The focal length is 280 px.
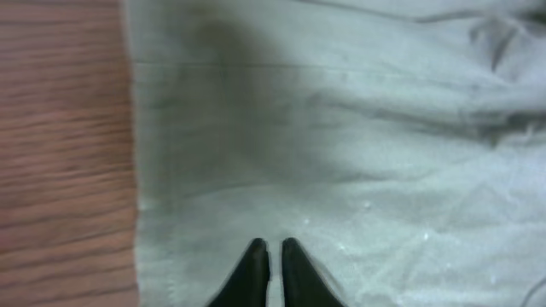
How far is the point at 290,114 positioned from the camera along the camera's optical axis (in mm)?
169

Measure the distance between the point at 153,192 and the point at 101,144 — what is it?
0.039 meters

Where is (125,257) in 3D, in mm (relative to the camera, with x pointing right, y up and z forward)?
(-82, -56, 150)

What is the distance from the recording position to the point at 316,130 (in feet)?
0.558

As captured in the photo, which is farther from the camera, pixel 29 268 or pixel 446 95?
pixel 446 95

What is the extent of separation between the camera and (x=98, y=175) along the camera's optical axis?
0.151 meters

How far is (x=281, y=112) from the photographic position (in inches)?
6.61

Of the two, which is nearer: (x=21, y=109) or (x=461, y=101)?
(x=21, y=109)

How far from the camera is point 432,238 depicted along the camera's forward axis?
17.5 centimetres

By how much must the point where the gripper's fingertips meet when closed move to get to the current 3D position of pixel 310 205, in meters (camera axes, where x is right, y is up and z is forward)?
(0.022, 0.003, 0.071)

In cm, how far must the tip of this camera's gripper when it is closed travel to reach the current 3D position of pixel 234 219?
6.8

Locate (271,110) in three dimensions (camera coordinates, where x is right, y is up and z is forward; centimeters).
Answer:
(-0.2, 2.6, 16.7)

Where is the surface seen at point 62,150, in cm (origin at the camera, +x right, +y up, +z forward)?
(-11.6, 0.2, 15.0)

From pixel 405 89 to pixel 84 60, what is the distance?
0.195 meters

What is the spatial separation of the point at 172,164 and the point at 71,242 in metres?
0.067

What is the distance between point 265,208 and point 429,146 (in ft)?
0.373

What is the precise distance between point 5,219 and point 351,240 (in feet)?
0.622

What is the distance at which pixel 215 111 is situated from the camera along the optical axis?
6.41 inches

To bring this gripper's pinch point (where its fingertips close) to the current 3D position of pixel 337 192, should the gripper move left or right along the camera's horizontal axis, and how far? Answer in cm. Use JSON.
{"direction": "right", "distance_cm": 3.9}

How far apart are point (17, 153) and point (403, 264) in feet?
0.753

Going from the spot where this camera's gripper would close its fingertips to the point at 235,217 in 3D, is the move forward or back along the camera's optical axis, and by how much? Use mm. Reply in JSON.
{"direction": "forward", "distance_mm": 64}

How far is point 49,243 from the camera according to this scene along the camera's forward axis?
145mm

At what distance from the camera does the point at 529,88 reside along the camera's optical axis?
193 mm

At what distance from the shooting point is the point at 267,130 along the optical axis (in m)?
0.166

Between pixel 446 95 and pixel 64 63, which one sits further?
pixel 446 95
